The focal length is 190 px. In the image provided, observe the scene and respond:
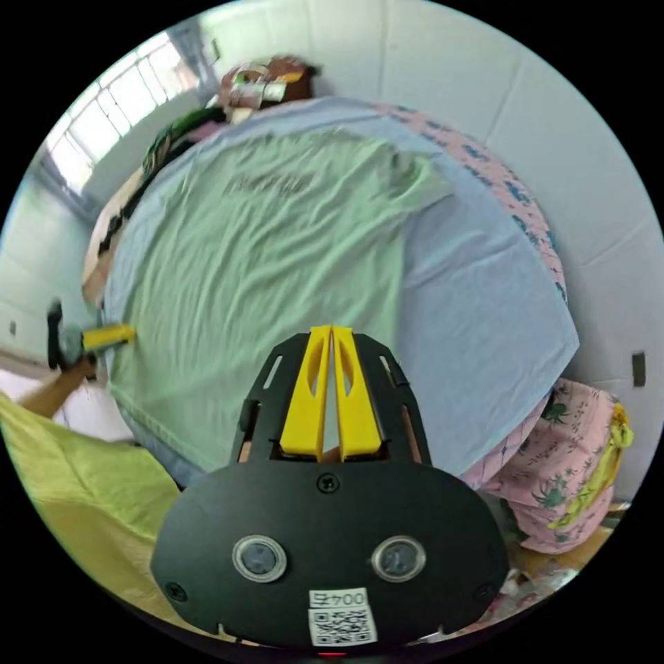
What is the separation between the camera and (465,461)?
24.1 cm

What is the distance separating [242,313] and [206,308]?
7.9 cm

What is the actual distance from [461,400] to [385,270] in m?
0.248

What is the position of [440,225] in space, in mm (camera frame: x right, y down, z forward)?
(220, -219, 312)

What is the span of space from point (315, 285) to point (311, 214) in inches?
5.68

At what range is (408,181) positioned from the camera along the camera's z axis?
330mm

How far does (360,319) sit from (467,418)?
0.245 meters

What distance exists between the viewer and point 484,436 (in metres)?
0.246

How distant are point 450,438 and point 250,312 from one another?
1.271 feet

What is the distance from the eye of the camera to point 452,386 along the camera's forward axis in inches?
10.57

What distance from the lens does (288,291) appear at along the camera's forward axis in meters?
0.295

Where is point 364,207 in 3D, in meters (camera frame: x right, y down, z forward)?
(0.065, -0.240, 0.313)

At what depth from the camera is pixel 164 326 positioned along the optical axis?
302 mm

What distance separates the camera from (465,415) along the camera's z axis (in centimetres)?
25.8

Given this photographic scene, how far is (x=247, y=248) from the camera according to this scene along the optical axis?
32.1 centimetres

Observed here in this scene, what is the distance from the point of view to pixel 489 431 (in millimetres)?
246

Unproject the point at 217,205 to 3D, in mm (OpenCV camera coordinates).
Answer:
(-260, -304, 343)

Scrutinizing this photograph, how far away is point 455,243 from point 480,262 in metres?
0.063
